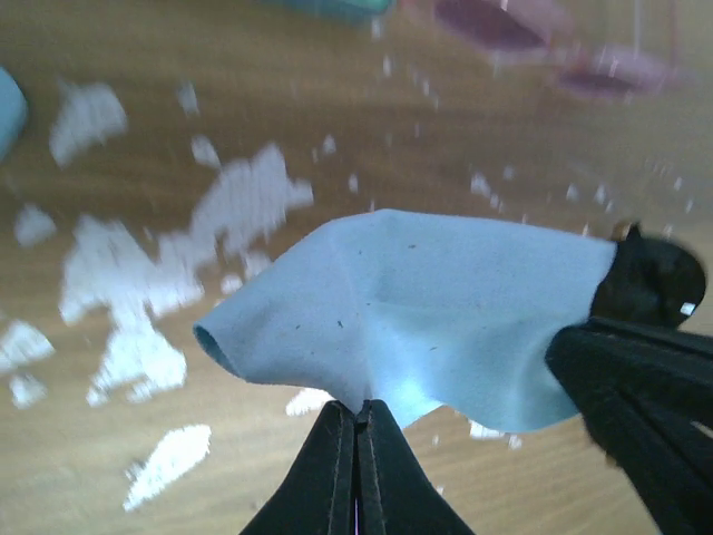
Comparing the spot at pixel <484, 133> and the spot at pixel <702, 156>, the smaller distance from the camera belongs to the spot at pixel <484, 133>.
From the lens, the spot at pixel <88, 320> is about 14.2 cm away.
The camera is separated from the spot at pixel <484, 372> by 12.1 cm.
Along the optical axis, the spot at pixel <707, 251> is offset behind the spot at pixel <647, 192> by 4.1 cm.
The camera's distance to the spot at pixel <47, 180> comes out to 13.3 cm.
The spot at pixel <702, 156> and the spot at pixel <47, 180> sit about 37.1 cm from each other.
As the crow flies, the spot at pixel <484, 133> to the spot at pixel <484, 372> is 13.0 cm.
